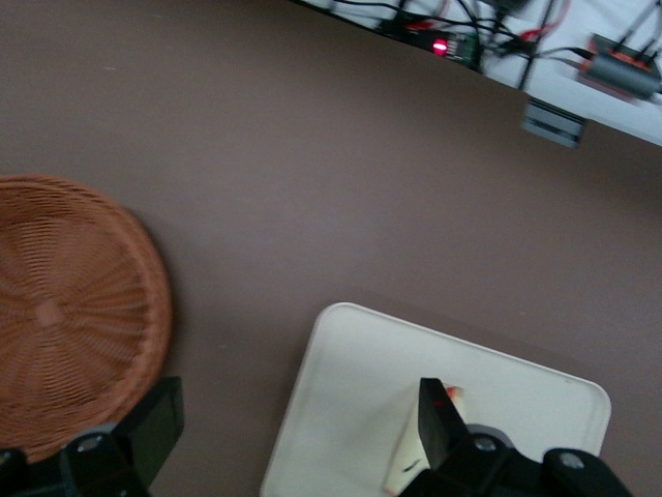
Horizontally, the tray at (353, 383) is offset from the gripper to the right.
The remaining forward travel before the fingers are even with the tray at (353, 383) is 0.285 meters.
In tool coordinates, the vertical delta from the gripper's pointing axis to the tray at (353, 383) is 0.149 meters down.
For a straight-on approach to the sandwich at (405, 462), shift the end effector 0.096 meters to the right and 0.231 meters down.
Taken left-right from the claw, the basket at (61, 312) is located 0.293 meters to the left.
Counting only the direction the gripper points, the basket at (61, 312) is ahead of the jaw tips by 0.281 meters.
